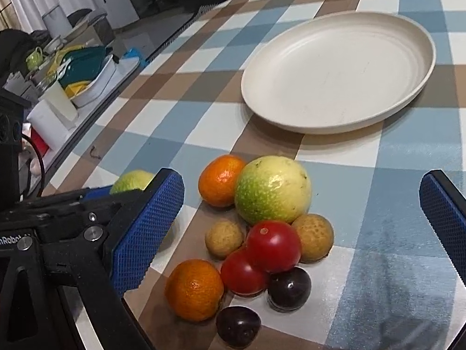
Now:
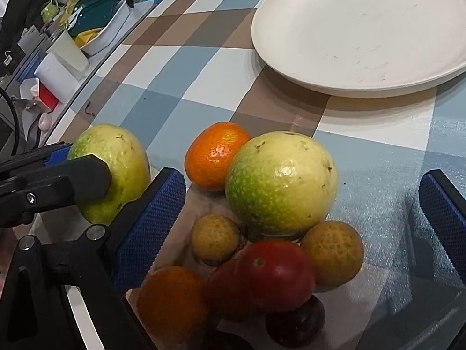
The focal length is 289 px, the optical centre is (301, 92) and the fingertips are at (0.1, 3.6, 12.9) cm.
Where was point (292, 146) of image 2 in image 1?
[280, 162]
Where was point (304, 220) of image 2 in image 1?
[290, 212]
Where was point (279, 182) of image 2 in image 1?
[273, 184]
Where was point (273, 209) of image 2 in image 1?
[269, 203]
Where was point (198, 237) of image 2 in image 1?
[213, 236]
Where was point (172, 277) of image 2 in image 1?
[194, 265]
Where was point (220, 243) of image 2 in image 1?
[230, 238]
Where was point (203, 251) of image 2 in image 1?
[216, 246]
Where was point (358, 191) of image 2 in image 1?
[327, 198]
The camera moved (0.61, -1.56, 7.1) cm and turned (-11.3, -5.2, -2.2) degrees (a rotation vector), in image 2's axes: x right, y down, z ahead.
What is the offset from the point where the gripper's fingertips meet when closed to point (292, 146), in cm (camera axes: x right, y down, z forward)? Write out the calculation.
In image 1: (280, 162)
Lens distortion: small
Corrected for the turn = (280, 162) rotated by (11.3, 5.2, 2.2) degrees = (305, 103)
Disparity in y = 103 - 146 = -43 px
Pixels from centre = 103 - 92 = 11 px
Depth = (focal length * move down - pixels from centre * move ahead) / disparity = (289 * (-1.56) - 11 * 7.1) / (-43) = (-450.84 - 78.1) / (-43) = -528.94 / (-43) = 12.3 cm
Right of the camera = (x - centre x) * depth / focal length = (292 - 301) * 12.3 / 289 = -0.4 cm
Down from the camera = (y - centre y) * depth / focal length = (146 - 92) * 12.3 / 289 = 2.3 cm
From the fingertips = (right, down, depth) - fingertips = (-0.4, 2.3, 12.3) - (0.1, 3.6, 12.9) = (-0.5, -1.3, -0.6) cm
Would closing now pinch that exact spot? maybe
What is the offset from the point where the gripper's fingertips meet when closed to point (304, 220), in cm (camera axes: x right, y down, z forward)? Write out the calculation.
In image 1: (290, 212)
Lens distortion: small
Corrected for the turn = (290, 212) rotated by (11.3, 5.2, 2.2) degrees = (313, 149)
Disparity in y = 149 - 220 = -71 px
Pixels from centre = 149 - 92 = 57 px
Depth = (focal length * move down - pixels from centre * move ahead) / disparity = (289 * (-1.56) - 57 * 7.1) / (-71) = (-450.84 - 404.7) / (-71) = -855.54 / (-71) = 12.0 cm
Right of the camera: about 0.1 cm
Down from the camera: about 5.7 cm
From the fingertips = (right, down, depth) - fingertips = (0.1, 5.7, 12.0) - (0.1, 3.6, 12.9) = (0.0, 2.1, -0.9) cm
Would closing now pinch that exact spot? no
